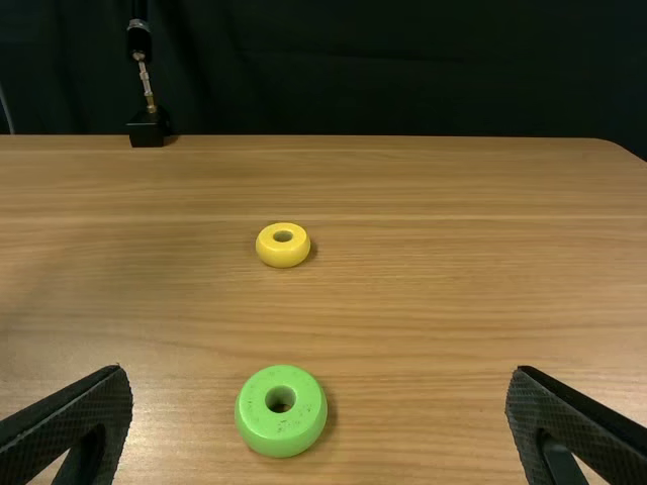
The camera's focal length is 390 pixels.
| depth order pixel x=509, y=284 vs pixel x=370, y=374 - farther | pixel x=509, y=284 |
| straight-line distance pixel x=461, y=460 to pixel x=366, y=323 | 11 cm |
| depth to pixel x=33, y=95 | 68 cm |
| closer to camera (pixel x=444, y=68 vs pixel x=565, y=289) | pixel x=565, y=289 |
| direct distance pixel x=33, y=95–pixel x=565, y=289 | 84 cm |
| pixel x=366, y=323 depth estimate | 30 cm |
